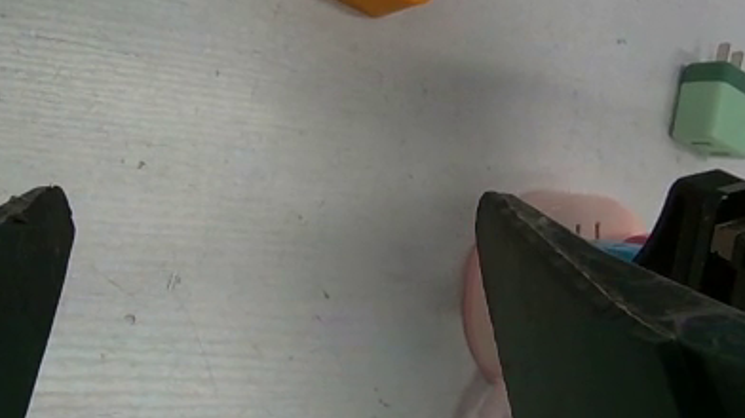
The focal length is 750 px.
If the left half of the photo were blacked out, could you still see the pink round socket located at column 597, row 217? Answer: Yes.
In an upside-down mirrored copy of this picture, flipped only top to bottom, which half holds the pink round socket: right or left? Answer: Right.
